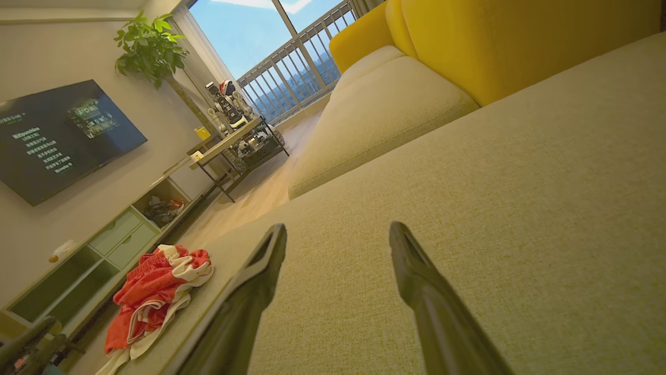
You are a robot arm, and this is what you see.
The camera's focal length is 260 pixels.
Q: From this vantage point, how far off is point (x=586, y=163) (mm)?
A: 223 millimetres
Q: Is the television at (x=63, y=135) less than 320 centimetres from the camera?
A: yes
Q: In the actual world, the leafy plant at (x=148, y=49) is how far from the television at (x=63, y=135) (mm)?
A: 1534 millimetres
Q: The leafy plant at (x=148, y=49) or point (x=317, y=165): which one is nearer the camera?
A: point (x=317, y=165)
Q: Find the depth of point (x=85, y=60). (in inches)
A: 98.9 inches
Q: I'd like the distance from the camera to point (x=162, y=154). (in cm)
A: 287.1 centimetres
